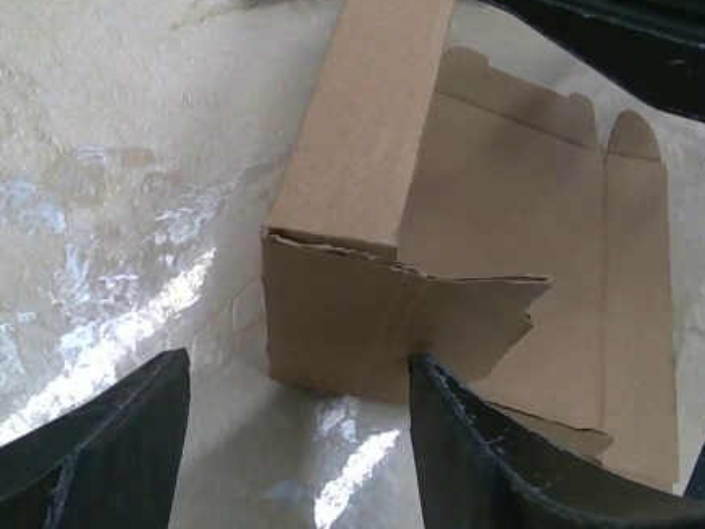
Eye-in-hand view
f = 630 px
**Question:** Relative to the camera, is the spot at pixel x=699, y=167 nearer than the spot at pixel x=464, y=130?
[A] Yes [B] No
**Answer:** B

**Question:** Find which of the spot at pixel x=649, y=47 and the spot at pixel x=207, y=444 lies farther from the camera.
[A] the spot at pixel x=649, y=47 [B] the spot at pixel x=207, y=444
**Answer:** B

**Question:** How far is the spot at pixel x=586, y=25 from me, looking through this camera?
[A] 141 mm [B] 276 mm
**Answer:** A

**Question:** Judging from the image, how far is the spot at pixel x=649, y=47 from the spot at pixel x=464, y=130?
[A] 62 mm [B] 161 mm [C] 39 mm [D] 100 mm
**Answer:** D

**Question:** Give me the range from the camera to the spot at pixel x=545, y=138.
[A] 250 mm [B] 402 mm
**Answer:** A

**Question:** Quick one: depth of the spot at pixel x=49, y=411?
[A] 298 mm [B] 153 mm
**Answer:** B

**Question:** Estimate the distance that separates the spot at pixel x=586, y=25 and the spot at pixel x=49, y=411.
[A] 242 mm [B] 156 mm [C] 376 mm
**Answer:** B

